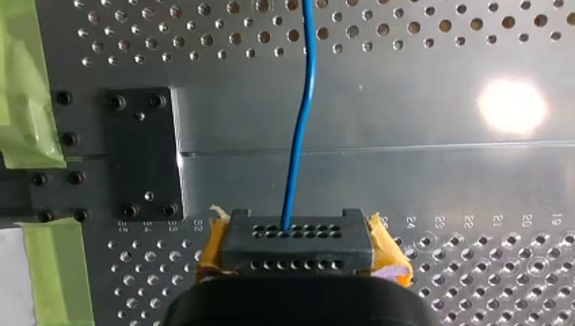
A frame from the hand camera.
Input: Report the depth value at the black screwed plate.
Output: The black screwed plate has a depth from the camera of 30 centimeters.
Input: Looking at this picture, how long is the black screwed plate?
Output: Measured end to end, the black screwed plate is approximately 10 centimeters.
